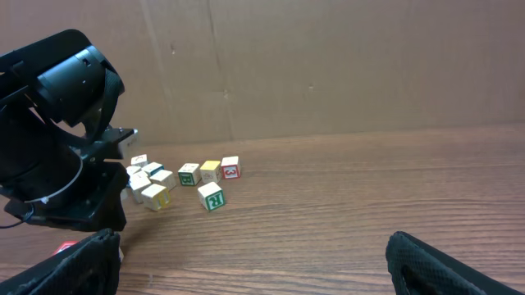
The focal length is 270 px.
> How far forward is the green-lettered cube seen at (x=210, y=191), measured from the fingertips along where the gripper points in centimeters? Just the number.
27.1
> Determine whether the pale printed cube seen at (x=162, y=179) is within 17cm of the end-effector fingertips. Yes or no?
no
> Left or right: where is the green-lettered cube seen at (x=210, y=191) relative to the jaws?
left
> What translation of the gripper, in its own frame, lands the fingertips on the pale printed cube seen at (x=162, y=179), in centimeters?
left: 17.2, down: 17.3 and forward: 32.4
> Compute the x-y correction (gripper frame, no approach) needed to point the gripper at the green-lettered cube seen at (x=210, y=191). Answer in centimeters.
left: 7.8 and down: 16.1
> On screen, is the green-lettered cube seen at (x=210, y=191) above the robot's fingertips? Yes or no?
yes
